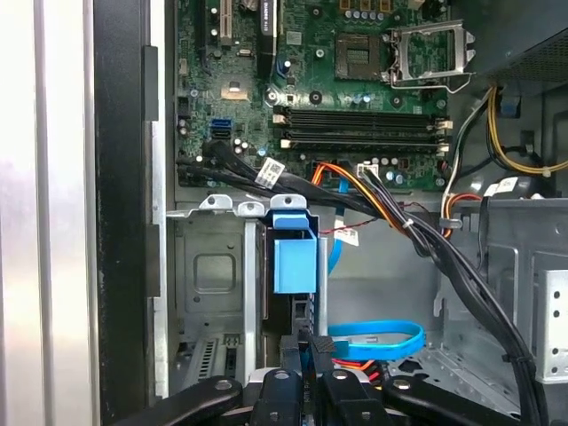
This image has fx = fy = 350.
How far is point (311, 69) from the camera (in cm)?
30.9
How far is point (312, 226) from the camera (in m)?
0.178
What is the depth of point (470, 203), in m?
0.284
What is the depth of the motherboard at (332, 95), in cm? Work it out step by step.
Physical size ≈ 24.1 cm
Endpoints: (177, 95), (446, 95)
Size in the image = 446 - 177 = 269 px
Depth = focal length · physical size / size in the image = 350 · 24.1 / 269 = 31.4 cm
